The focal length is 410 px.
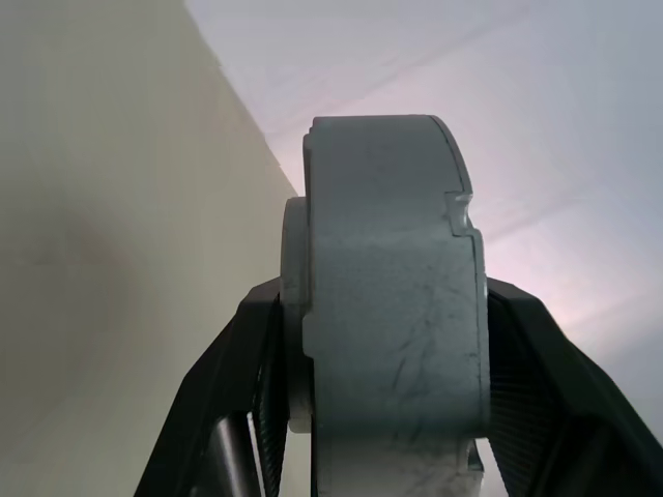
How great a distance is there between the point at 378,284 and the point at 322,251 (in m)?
0.01

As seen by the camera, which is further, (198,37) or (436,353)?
(198,37)

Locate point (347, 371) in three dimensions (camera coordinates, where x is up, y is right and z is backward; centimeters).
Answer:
(-1.9, 0.2, -6.5)

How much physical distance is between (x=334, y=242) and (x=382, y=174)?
17 millimetres

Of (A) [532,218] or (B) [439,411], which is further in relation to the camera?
(A) [532,218]

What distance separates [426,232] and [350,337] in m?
0.02

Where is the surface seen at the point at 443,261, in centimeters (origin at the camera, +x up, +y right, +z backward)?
(-0.2, 1.8, -6.8)

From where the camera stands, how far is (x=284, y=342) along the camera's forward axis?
77mm

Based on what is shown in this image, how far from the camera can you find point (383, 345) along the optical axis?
6.5cm

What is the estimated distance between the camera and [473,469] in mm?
68

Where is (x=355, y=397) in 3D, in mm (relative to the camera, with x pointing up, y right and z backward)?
(-23, 3, -65)

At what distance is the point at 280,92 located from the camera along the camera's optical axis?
2.084ft

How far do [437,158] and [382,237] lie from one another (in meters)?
0.02

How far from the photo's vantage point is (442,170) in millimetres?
76

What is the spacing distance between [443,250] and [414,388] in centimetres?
2.3

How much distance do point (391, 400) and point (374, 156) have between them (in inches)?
1.73

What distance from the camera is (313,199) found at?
7.3cm

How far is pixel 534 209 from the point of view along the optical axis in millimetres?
736

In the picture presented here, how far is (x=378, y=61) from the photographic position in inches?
24.15

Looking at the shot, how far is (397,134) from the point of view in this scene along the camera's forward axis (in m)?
0.08

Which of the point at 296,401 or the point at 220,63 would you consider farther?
the point at 220,63
